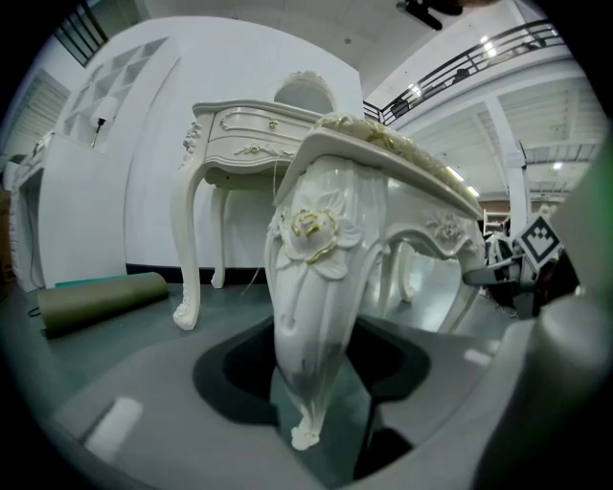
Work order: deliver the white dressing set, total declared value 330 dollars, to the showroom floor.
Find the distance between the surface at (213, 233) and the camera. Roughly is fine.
0.65 metres
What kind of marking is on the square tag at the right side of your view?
It has a black-and-white blocky pattern, like a fiducial marker.
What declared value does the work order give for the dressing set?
The work order gives a declared value of 330 dollars.
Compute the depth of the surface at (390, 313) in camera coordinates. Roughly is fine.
0.54 metres
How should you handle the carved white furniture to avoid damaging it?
Move slowly and grip gently, keeping pressure off the raised carvings so that they don't chip or scratch.
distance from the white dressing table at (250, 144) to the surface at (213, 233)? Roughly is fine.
0.49 metres
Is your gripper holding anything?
A carved white furniture leg is between your open jaws, but they don't appear to be closed on it.
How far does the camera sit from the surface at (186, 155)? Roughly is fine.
0.31 metres
